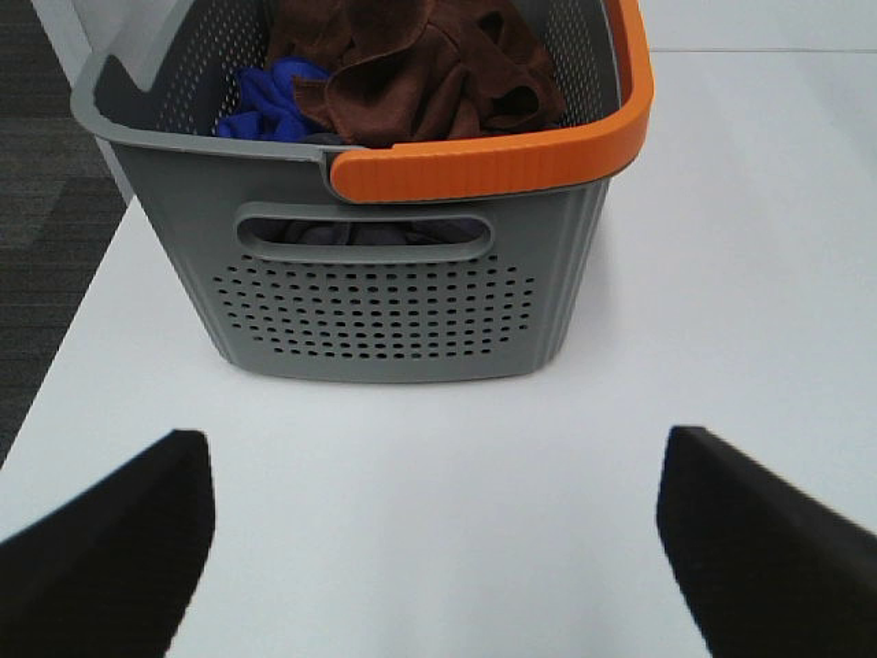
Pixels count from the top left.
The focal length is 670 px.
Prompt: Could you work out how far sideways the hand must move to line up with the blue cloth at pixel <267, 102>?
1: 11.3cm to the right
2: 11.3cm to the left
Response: 2: 11.3cm to the left

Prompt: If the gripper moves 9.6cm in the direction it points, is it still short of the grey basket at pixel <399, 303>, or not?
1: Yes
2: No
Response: 1: Yes

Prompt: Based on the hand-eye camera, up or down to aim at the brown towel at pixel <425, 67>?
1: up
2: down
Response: 1: up

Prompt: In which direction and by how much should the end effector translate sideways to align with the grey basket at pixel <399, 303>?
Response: 1.6cm to the left.

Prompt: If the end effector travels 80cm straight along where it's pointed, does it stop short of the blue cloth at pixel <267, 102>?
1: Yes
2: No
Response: 2: No

